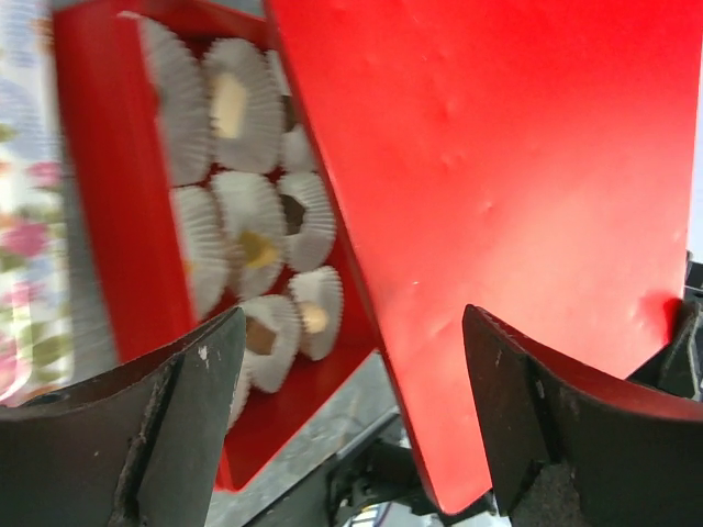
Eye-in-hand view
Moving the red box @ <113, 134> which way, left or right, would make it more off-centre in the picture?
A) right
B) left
B
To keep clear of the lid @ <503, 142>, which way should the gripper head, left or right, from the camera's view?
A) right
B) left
B
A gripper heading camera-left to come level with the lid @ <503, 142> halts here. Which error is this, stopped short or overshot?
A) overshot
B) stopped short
A
